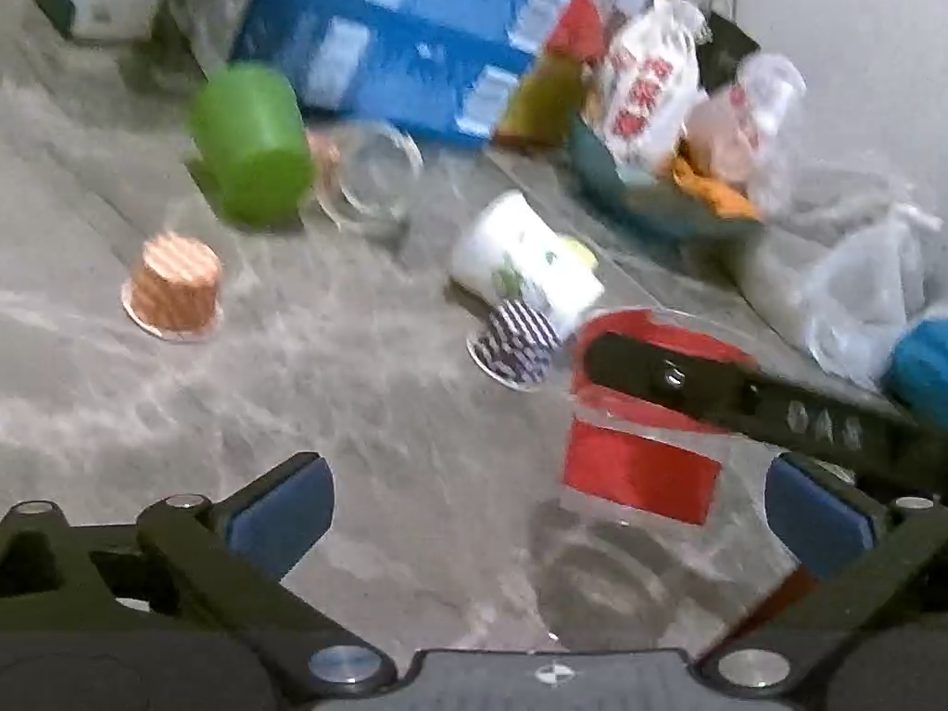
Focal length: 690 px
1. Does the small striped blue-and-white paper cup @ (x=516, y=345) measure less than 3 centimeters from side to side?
No
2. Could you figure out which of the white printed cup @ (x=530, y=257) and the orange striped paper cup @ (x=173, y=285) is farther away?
The white printed cup sits farther back.
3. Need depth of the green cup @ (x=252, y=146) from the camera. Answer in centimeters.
Estimated at 35.8 centimeters.
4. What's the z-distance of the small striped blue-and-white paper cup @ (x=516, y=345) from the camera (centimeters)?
About 37.6 centimeters.
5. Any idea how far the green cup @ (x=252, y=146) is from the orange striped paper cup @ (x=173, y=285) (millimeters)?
Estimated: 122 millimeters.
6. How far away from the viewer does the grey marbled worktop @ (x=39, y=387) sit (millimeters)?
It's roughly 211 millimeters from the lens.
